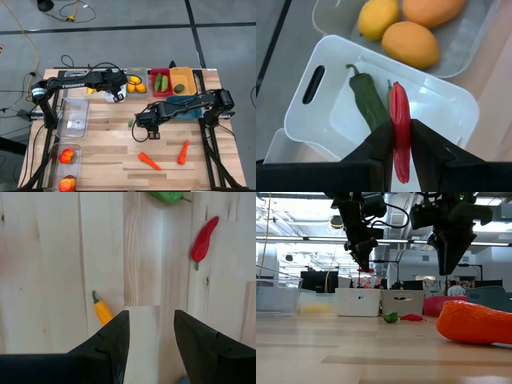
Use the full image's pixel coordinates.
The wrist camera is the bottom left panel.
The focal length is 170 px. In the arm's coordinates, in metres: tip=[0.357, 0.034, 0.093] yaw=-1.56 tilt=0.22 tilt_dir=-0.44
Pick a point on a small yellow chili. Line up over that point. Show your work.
Small yellow chili: pixel (102, 310)
Going straight down, the gripper lands at: (136, 292)
Offset right in the picture ≈ -0.039 m
Offset up in the picture ≈ -0.019 m
Picture right, in the arm's axes = (cos(yaw), sin(yaw)) = (cos(-1.56), sin(-1.56)) = (0.011, -1.000)
Picture up, in the arm's axes = (-sin(yaw), cos(yaw)) = (1.000, 0.011)
Move = offset right × picture right + offset up × picture up = -0.039 × (0.011, -1.000) + (-0.019) × (1.000, 0.011) = (-0.019, 0.039) m
Target = tip + move = (0.357, 0.034) + (-0.019, 0.039) = (0.338, 0.073) m
Length of the move = √((-0.019)² + 0.039²) = 0.043 m
Lined up to begin with (within 0.02 m)? 0.043 ≥ 0.02, so no
